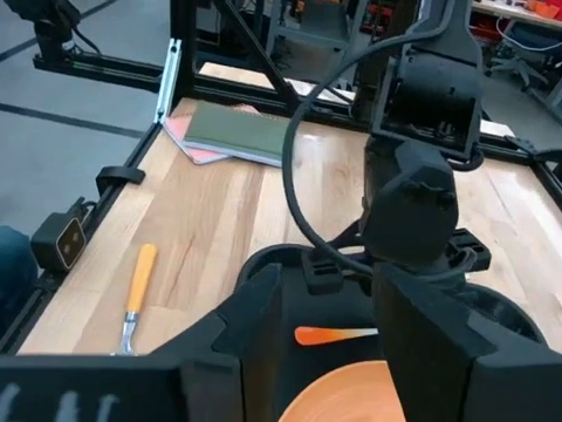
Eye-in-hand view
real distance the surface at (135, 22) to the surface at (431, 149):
380.1 cm.
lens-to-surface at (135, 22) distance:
339.1 cm.
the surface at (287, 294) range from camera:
42.6 cm.
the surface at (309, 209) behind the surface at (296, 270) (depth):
9.1 cm.
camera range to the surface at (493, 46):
391.4 cm.
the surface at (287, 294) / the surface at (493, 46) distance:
453.4 cm.
